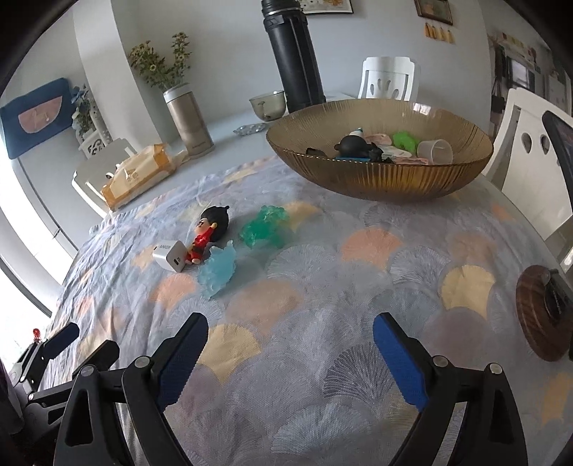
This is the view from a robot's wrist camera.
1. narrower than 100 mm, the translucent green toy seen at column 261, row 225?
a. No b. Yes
b. Yes
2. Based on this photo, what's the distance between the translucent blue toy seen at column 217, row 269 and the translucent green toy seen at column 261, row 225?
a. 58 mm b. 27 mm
a. 58 mm
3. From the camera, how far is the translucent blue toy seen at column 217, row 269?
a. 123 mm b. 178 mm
b. 178 mm
